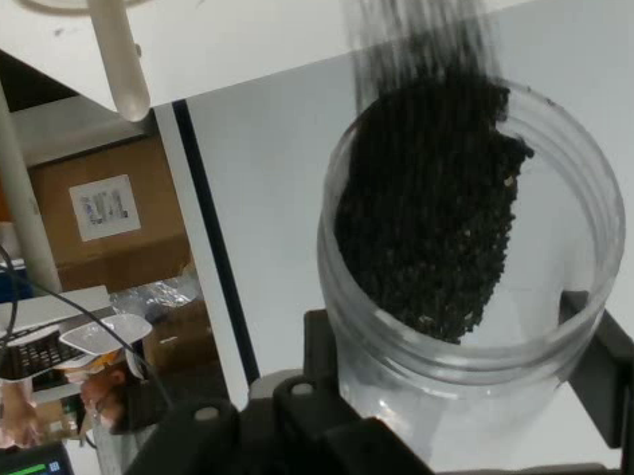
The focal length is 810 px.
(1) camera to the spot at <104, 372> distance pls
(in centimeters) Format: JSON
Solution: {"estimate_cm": 248.2}
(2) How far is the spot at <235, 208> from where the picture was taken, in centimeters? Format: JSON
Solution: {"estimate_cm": 118.5}
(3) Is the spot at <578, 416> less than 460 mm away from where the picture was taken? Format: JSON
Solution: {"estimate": false}
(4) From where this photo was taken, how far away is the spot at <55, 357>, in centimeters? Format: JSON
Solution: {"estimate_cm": 177.8}
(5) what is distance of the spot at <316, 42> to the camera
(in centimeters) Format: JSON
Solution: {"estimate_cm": 77.8}
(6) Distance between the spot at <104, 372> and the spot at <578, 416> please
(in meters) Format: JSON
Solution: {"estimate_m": 1.709}
